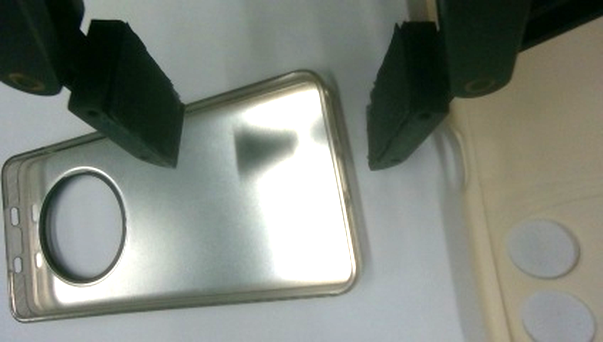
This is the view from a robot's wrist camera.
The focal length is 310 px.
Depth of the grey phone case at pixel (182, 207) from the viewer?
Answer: In this image, the depth of the grey phone case at pixel (182, 207) is roughly 0.137 metres.
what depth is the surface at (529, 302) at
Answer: Relative to the camera, the surface at (529, 302) sits at a depth of 0.094 metres.
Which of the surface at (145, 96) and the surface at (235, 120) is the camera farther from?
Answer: From the camera's viewpoint, the farther of the surface at (145, 96) and the surface at (235, 120) is the surface at (235, 120).
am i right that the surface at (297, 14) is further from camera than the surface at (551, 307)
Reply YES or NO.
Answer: YES.
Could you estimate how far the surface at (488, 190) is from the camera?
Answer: The distance between the camera and the surface at (488, 190) comes out to 0.099 metres.
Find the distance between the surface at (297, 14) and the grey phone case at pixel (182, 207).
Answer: Measured in 3D, the distance from the surface at (297, 14) to the grey phone case at pixel (182, 207) is 0.095 metres.
